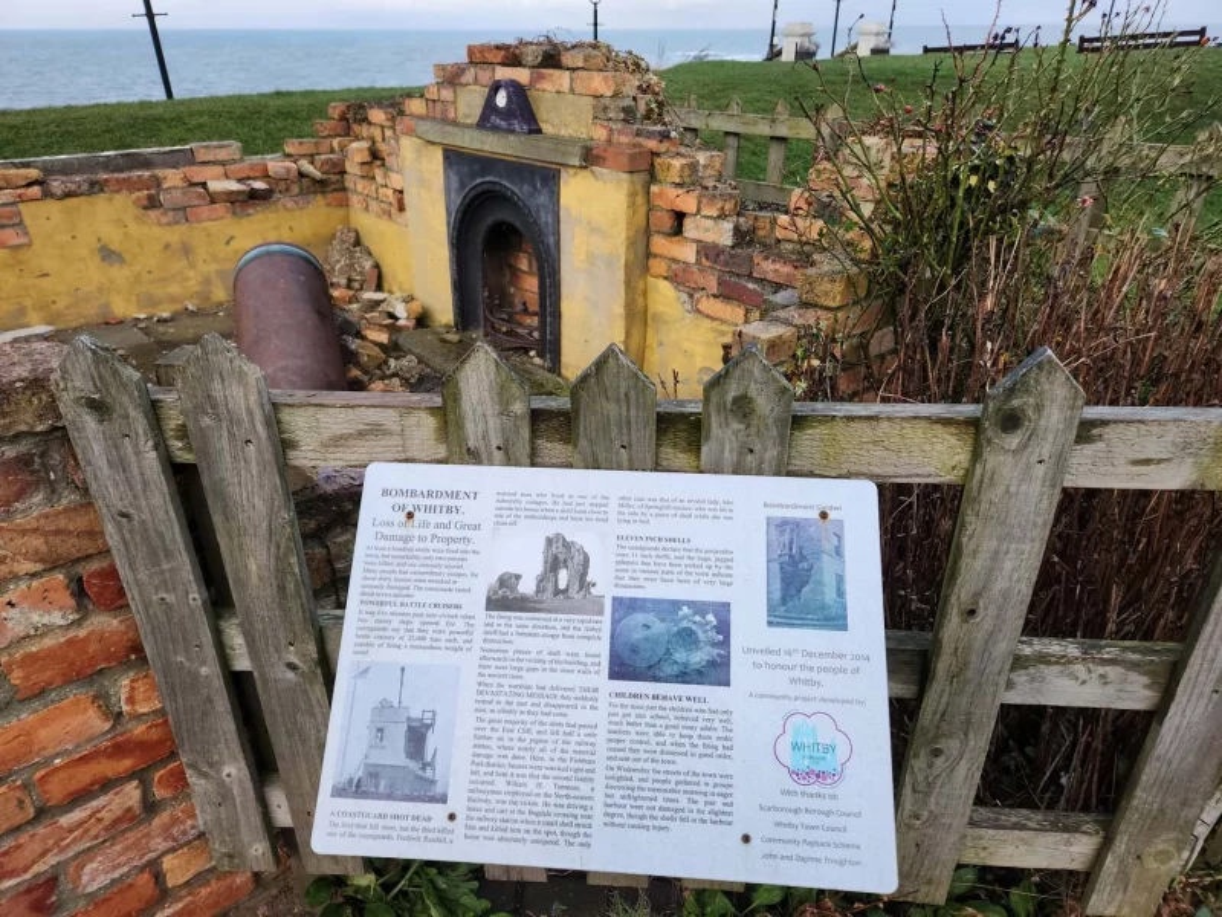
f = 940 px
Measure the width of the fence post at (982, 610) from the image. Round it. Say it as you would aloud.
ten centimetres
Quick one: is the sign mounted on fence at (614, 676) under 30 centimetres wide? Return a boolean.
false
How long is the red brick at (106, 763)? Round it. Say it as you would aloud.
twenty centimetres
